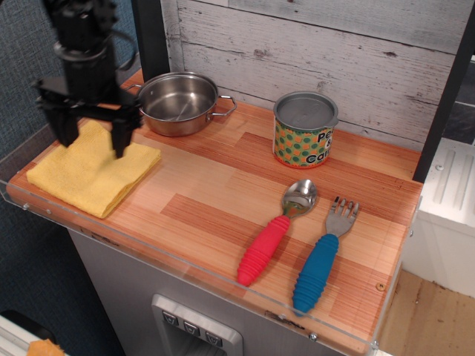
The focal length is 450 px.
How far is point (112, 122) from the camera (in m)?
0.409
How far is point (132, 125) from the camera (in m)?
0.421
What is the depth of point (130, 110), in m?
0.416
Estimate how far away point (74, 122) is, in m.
0.452
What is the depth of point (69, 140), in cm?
44.9
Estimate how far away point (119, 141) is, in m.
0.426
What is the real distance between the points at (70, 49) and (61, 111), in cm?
7.2
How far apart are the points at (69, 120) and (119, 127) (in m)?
0.062
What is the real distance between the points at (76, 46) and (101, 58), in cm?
2.1
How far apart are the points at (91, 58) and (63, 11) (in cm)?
4.0
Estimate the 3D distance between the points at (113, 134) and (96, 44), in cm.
8.6
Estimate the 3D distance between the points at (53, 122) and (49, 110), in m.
0.015
